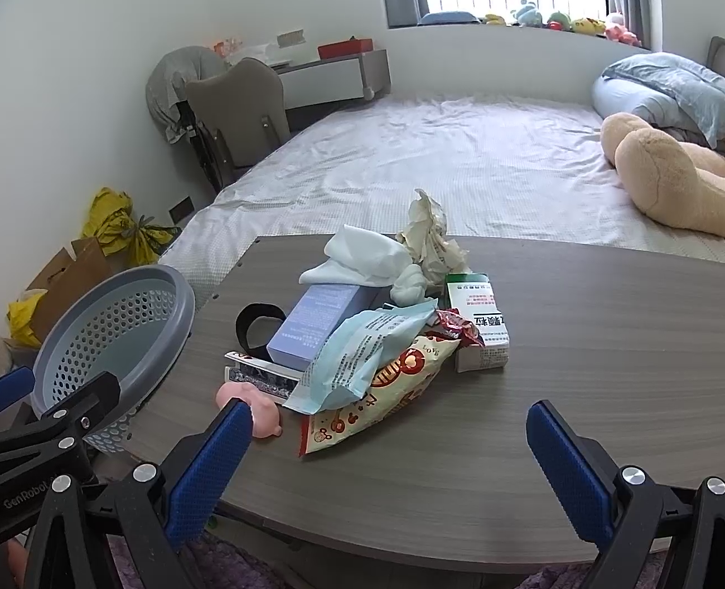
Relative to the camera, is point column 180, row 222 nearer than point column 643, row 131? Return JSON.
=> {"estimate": false}
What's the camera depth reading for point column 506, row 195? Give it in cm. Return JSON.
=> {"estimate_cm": 60.3}
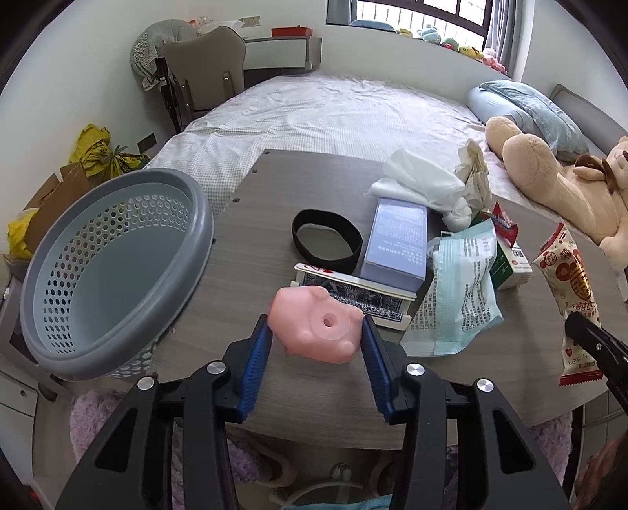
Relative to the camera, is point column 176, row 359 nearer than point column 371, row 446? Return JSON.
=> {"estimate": false}
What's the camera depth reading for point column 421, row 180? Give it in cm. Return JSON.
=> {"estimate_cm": 19.3}
